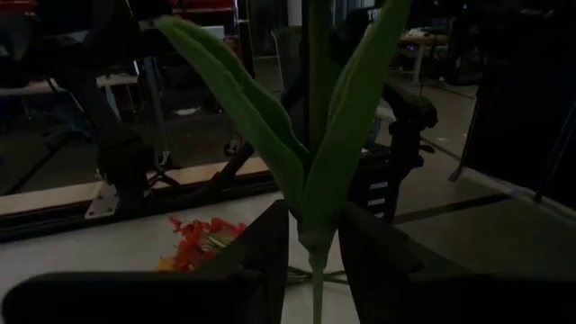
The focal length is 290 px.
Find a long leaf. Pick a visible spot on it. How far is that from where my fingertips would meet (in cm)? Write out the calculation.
Where the fingertips would meet: at (317, 215), depth: about 11.0 cm
Long leaf: at (281, 158), depth: about 10.0 cm
Forward = object depth - fingertip depth = 10.0 - 11.0 = -1.0 cm
Right of the fingertips: about -1.3 cm
Down from the fingertips: about -2.1 cm
Distance = sqrt(forward^2 + right^2 + down^2) = sqrt((-1.0)^2 + (-1.3)^2 + (-2.1)^2) = 2.7 cm
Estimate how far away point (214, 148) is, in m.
2.844
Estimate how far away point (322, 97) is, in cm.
9.9
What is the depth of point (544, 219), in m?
1.807
